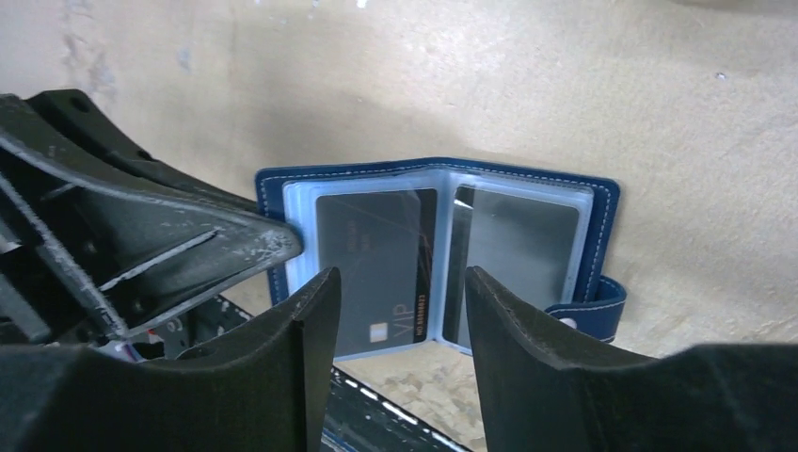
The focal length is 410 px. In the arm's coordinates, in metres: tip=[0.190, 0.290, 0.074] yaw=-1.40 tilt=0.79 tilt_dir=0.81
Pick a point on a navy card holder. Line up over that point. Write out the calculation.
Navy card holder: at (602, 227)
Going straight down, the gripper lands at: (464, 235)
Gap right in the image: about 0.059 m
Gap up in the image: about 0.011 m
Image right, in the arm's axes = (cos(yaw), sin(yaw)) = (cos(-1.40), sin(-1.40)) = (0.170, -0.985)
Image up, in the arm's axes = (-sin(yaw), cos(yaw)) = (0.985, 0.170)
Move = gap right * image right + gap up * image up = 0.059 * (0.170, -0.985) + 0.011 * (0.985, 0.170) = (0.021, -0.056) m
Goal = tip + move = (0.190, 0.290) + (0.021, -0.056) = (0.211, 0.234) m
Length of the move = sqrt(0.021^2 + (-0.056)^2) = 0.060 m
Lined up already (within 0.02 m)? 0.060 >= 0.02, so no
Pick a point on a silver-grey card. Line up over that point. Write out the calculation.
Silver-grey card: at (518, 249)
Going straight down, the gripper lands at: (464, 235)
Gap right in the image: about 0.026 m
Gap up in the image: about -0.002 m
Image right, in the arm's axes = (cos(yaw), sin(yaw)) = (cos(-1.40), sin(-1.40)) = (0.170, -0.985)
Image up, in the arm's axes = (-sin(yaw), cos(yaw)) = (0.985, 0.170)
Move = gap right * image right + gap up * image up = 0.026 * (0.170, -0.985) + (-0.002) * (0.985, 0.170) = (0.002, -0.026) m
Goal = tip + move = (0.190, 0.290) + (0.002, -0.026) = (0.192, 0.264) m
Length of the move = sqrt(0.002^2 + (-0.026)^2) = 0.026 m
Lined up already (within 0.02 m)? 0.026 >= 0.02, so no
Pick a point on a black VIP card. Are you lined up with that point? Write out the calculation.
Black VIP card: at (376, 265)
Going straight down, the gripper lands at: (464, 235)
Gap right in the image: about -0.032 m
Gap up in the image: about -0.012 m
Image right, in the arm's axes = (cos(yaw), sin(yaw)) = (cos(-1.40), sin(-1.40)) = (0.170, -0.985)
Image up, in the arm's axes = (-sin(yaw), cos(yaw)) = (0.985, 0.170)
Move = gap right * image right + gap up * image up = -0.032 * (0.170, -0.985) + (-0.012) * (0.985, 0.170) = (-0.017, 0.029) m
Goal = tip + move = (0.190, 0.290) + (-0.017, 0.029) = (0.173, 0.319) m
Length of the move = sqrt((-0.017)^2 + 0.029^2) = 0.034 m
Lined up (within 0.02 m)? 0.034 >= 0.02, so no
